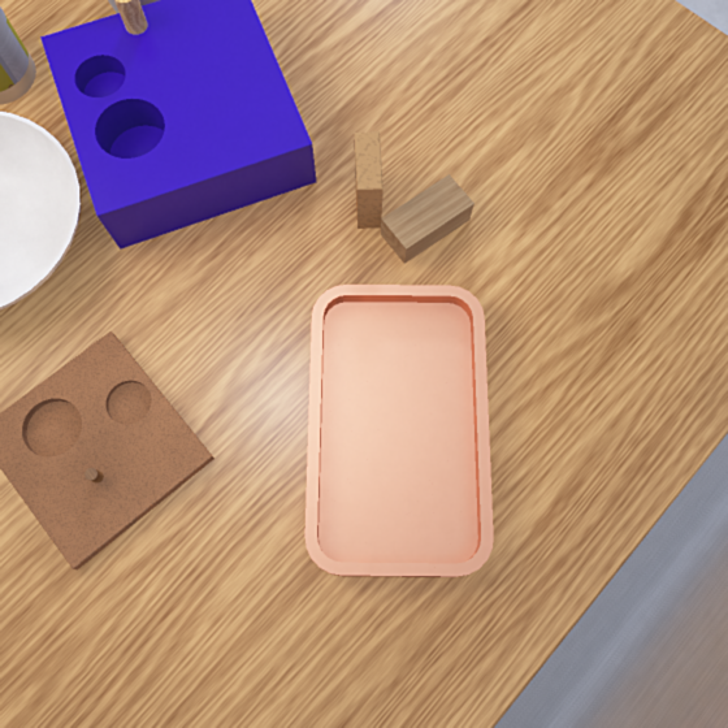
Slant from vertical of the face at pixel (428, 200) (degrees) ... 90 deg
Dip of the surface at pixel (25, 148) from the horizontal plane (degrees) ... 47 deg
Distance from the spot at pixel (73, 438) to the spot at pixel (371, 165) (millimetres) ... 297 millimeters
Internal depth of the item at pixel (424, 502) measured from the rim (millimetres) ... 14 millimeters
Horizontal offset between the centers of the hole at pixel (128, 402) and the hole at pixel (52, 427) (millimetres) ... 57 millimeters
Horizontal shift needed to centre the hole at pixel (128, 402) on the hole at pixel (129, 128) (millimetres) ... 203 millimeters
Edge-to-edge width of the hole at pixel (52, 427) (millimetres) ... 44 millimeters
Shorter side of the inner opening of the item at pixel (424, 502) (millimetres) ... 112 millimeters
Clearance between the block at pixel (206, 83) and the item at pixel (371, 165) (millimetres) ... 32 millimeters
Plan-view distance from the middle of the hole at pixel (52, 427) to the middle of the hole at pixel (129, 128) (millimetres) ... 227 millimeters
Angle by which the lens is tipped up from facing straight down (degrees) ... 17 deg
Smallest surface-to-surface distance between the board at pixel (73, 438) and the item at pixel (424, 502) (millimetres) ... 69 millimeters
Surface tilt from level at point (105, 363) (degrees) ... 0 deg
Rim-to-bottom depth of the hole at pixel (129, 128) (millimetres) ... 35 millimeters
